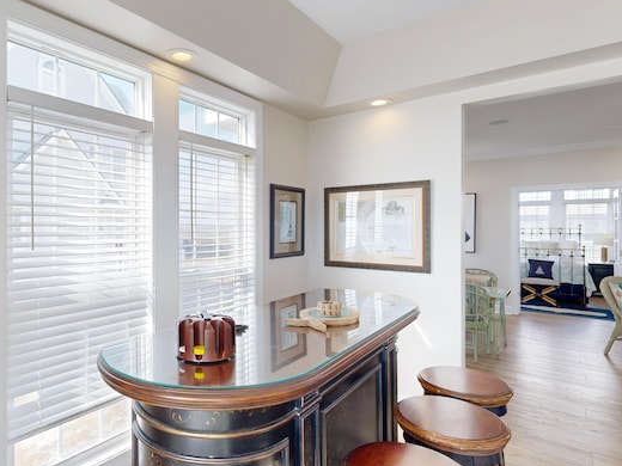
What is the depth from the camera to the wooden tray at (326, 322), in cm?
181.8
